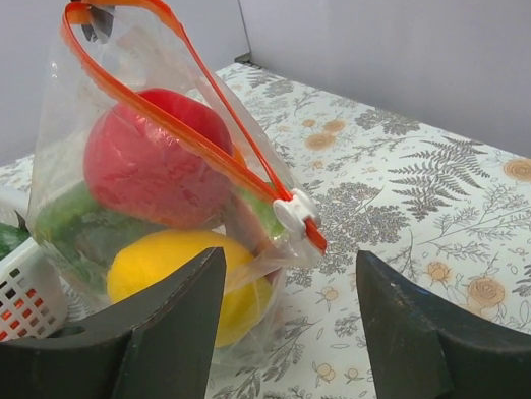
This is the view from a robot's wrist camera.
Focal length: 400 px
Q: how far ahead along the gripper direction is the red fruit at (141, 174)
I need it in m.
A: 0.06 m
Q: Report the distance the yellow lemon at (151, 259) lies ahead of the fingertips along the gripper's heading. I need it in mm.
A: 34 mm
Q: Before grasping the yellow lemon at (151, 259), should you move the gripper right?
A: No
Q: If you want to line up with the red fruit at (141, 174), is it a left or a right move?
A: Left
